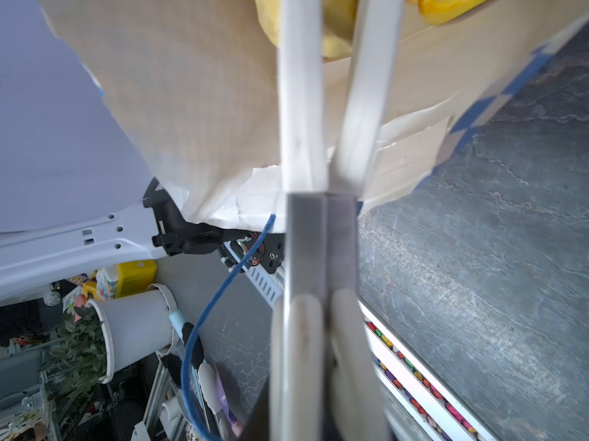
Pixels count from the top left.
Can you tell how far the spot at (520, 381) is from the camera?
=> around 0.224 meters
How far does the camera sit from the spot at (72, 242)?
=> around 0.304 meters
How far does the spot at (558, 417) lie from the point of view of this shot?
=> around 0.208 meters
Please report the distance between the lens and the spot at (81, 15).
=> around 0.130 meters
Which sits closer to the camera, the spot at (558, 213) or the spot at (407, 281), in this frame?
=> the spot at (558, 213)
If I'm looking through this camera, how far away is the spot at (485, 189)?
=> around 0.230 meters
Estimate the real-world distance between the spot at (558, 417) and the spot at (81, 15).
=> around 0.415 meters
